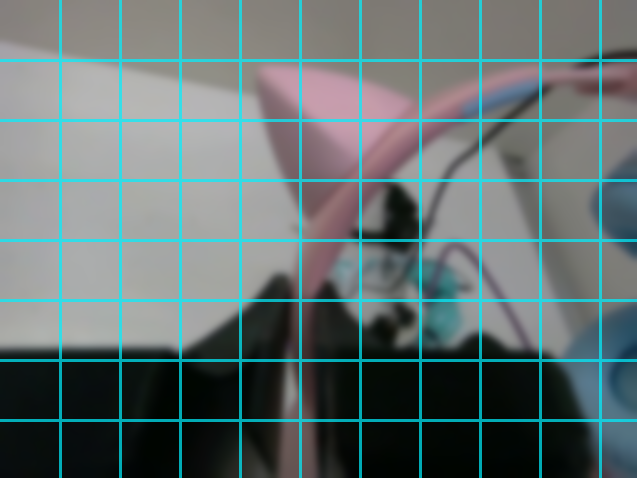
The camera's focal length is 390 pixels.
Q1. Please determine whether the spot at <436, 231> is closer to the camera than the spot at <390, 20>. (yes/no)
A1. No

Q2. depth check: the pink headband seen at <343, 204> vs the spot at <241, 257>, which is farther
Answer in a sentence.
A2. The spot at <241, 257> is more distant.

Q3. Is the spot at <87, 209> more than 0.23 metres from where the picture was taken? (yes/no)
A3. Yes

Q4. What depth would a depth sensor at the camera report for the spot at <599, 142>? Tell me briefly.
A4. 0.843 metres, roughly.

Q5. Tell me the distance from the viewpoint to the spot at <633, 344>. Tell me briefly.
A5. 0.158 metres from the camera.

